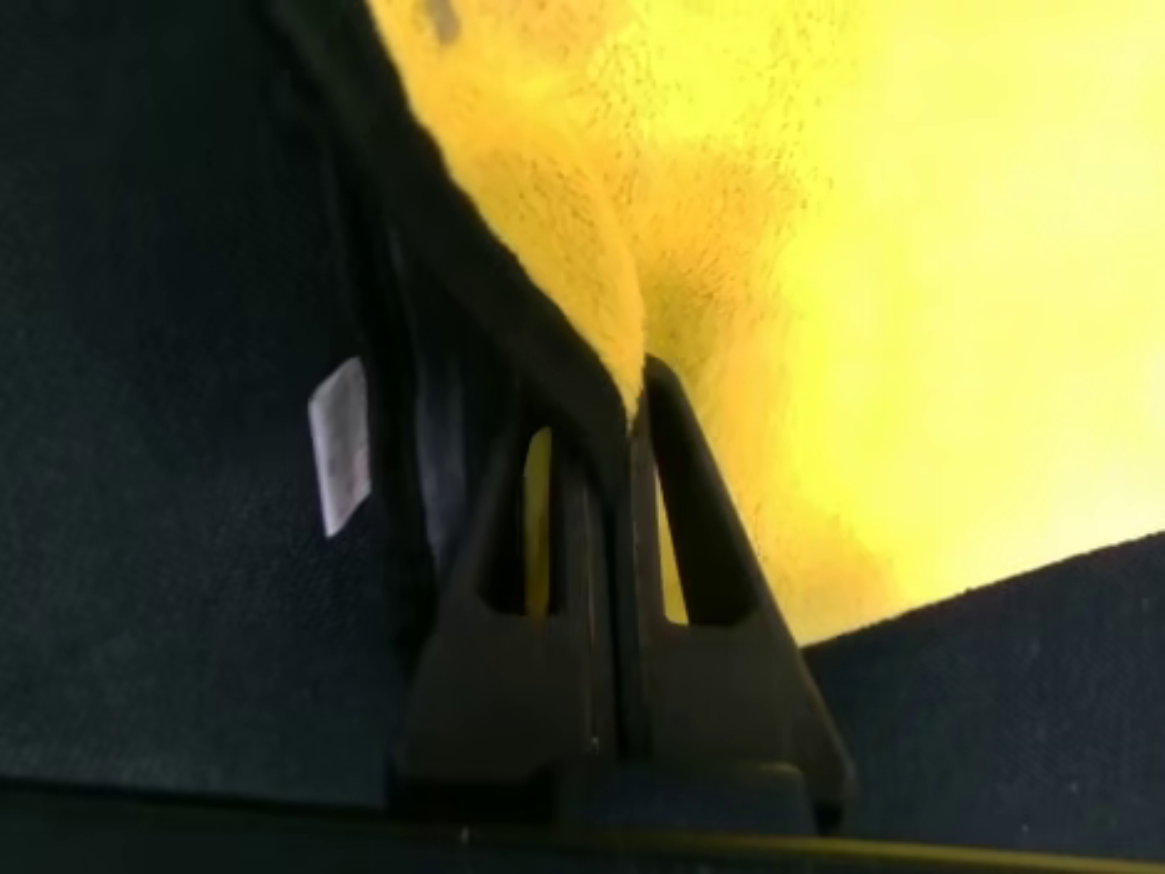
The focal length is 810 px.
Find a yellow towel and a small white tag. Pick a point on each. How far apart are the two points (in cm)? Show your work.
Yellow towel: pixel (935, 212), depth ~ 15.1 cm
Small white tag: pixel (339, 423), depth ~ 13.6 cm
Gap across the image ~ 11.7 cm
Depth gap = 15.1 - 13.6 = 1.5 cm
Total distance = sqrt(gap across the image**2 + depth gap**2) = sqrt(11.7**2 + 1.5**2) = 11.8 cm
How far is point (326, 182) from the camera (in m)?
0.131
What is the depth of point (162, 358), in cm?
12.8
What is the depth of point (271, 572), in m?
0.138
